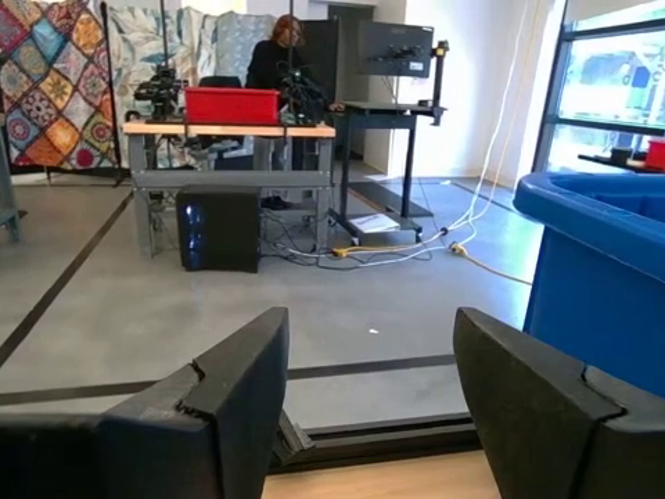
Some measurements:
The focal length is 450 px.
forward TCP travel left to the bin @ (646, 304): 61 mm.
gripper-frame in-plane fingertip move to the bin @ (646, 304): 116 mm right; 23 mm down.
